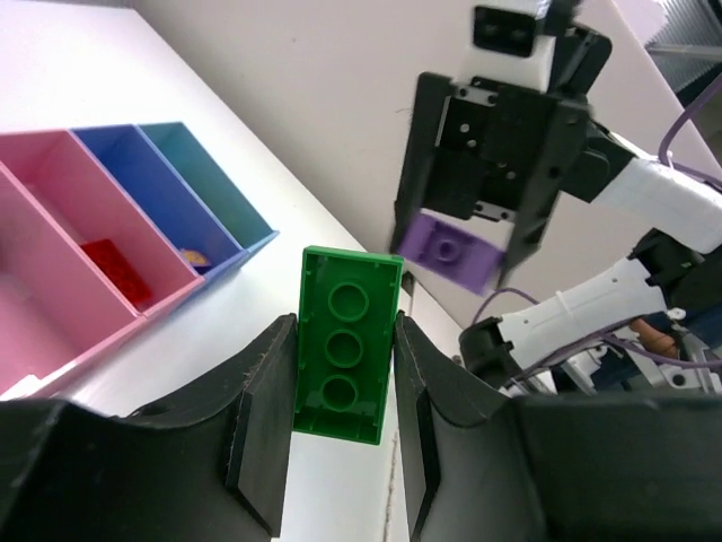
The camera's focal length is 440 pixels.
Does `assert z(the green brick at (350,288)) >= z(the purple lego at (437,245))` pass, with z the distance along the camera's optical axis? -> no
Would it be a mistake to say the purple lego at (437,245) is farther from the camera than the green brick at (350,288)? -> no
